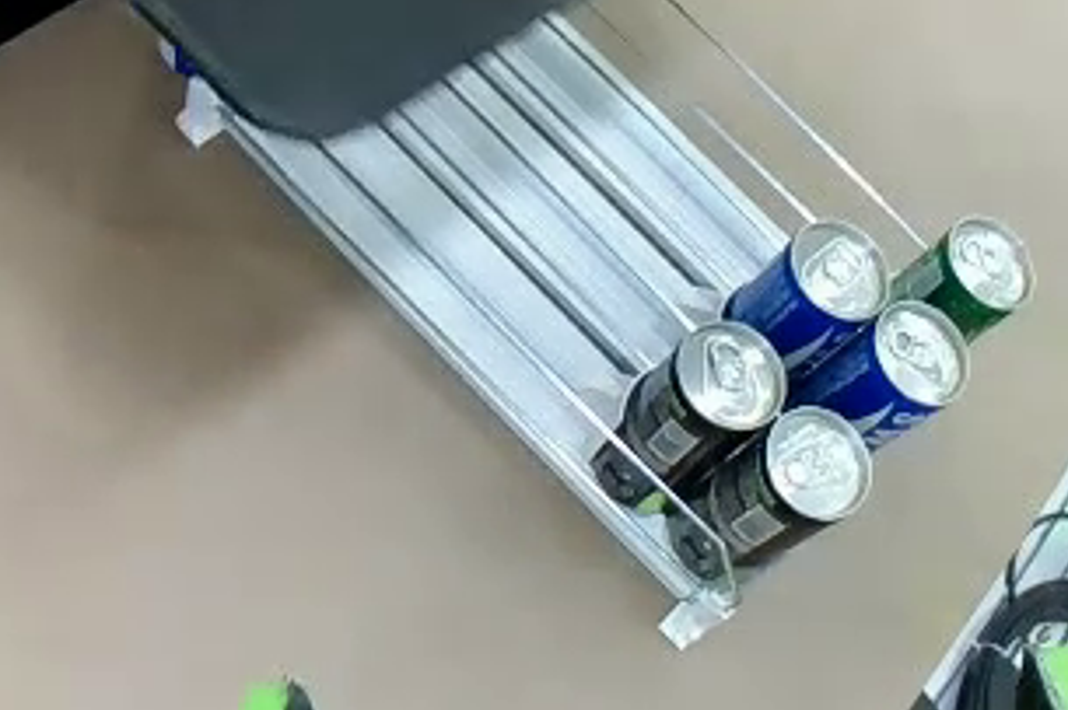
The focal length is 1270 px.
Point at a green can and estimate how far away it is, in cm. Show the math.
Position in the image: (975, 274)
Edge pixels: (937, 245), (1003, 317)
Size in the image = sqrt((1003 - 937)**2 + (317 - 245)**2) = 98 px
Real size ~ 4.8 cm
Distance from the camera = focal length * real size / size in the image = 1270 * 4.8 / 98 = 62.2 cm
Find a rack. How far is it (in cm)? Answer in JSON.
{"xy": [555, 229], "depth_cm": 69.0}
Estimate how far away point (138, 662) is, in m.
0.53
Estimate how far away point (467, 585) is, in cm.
59.9
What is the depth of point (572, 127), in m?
0.72
